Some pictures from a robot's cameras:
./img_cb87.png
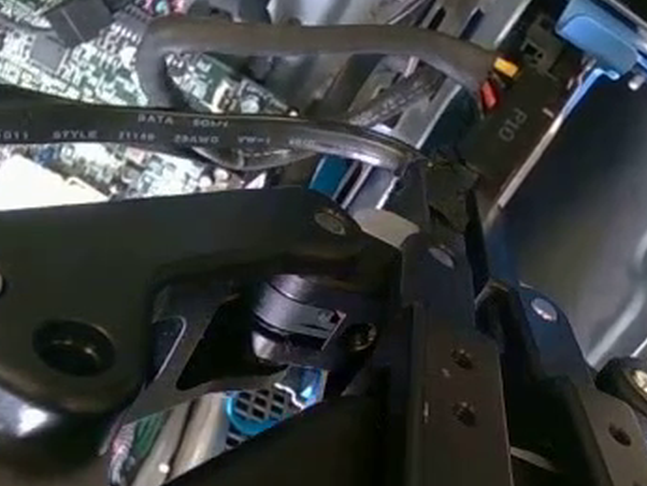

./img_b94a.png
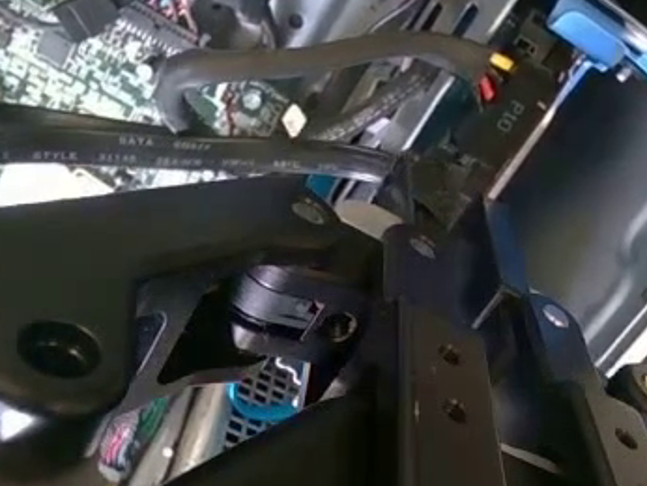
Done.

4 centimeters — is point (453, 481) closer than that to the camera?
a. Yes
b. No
b

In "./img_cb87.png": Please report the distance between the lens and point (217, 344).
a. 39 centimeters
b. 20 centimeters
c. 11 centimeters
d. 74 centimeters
c

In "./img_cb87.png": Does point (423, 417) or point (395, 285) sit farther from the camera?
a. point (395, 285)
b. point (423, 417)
a

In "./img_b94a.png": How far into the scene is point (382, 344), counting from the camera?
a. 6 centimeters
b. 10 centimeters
b

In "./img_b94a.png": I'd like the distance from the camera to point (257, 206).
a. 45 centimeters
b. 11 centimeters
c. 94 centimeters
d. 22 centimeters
b

